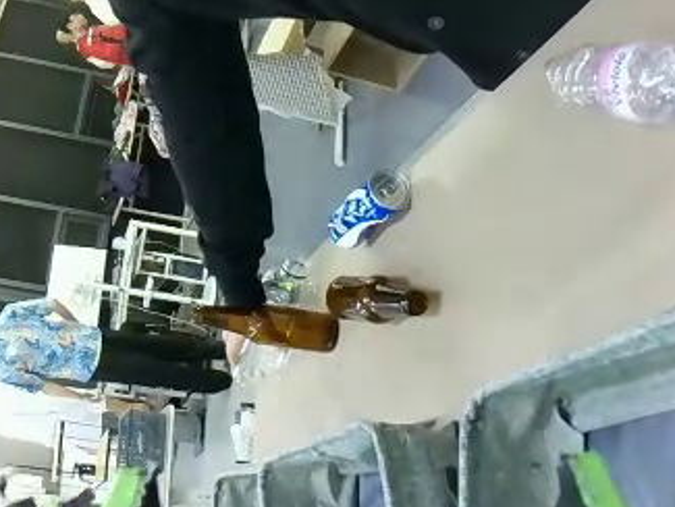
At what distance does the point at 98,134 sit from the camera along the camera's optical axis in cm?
643.3

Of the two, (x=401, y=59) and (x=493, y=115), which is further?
(x=401, y=59)

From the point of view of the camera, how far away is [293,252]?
4053 millimetres

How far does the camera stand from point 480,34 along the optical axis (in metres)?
0.657

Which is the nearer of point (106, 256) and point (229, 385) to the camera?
point (229, 385)

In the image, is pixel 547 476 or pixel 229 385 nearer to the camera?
pixel 547 476

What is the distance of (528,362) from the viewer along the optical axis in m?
0.597

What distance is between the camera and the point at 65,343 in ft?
14.520

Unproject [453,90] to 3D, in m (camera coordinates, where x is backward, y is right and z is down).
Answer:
(-2.661, 0.423, -0.594)

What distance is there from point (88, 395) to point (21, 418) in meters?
0.679

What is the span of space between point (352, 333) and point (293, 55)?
2.263 metres

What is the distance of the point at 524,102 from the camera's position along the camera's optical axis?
65.7 centimetres

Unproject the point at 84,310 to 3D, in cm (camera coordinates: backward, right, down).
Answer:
(-513.4, -181.2, 40.6)

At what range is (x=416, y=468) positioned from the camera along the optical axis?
1.906ft

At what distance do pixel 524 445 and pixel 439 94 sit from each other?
238.2cm

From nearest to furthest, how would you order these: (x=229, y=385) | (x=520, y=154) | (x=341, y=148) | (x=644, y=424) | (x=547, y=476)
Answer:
(x=644, y=424) → (x=547, y=476) → (x=520, y=154) → (x=341, y=148) → (x=229, y=385)

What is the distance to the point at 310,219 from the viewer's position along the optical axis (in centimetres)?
389.3

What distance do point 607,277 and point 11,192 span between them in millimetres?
6305

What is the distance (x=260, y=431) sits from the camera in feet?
4.031

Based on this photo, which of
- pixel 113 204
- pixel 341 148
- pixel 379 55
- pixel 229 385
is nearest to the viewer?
pixel 379 55

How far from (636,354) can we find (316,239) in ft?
11.023

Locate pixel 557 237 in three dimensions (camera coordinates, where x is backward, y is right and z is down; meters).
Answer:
(-0.585, 0.177, -0.013)

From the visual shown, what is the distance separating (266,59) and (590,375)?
262.9 cm
